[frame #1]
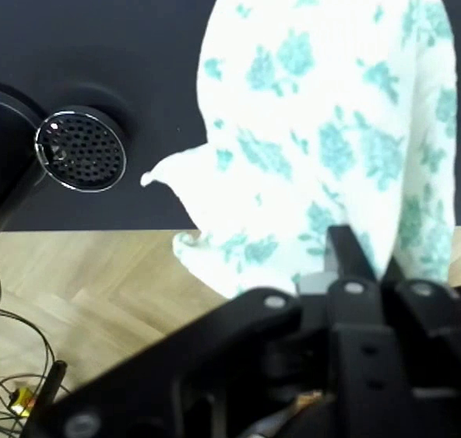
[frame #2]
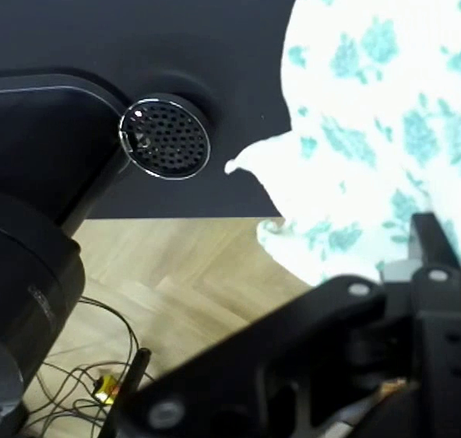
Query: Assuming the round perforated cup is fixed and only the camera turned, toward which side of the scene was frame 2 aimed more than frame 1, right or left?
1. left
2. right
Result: 1
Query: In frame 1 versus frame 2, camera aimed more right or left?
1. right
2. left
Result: 1
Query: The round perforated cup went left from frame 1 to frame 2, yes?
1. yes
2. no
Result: 2
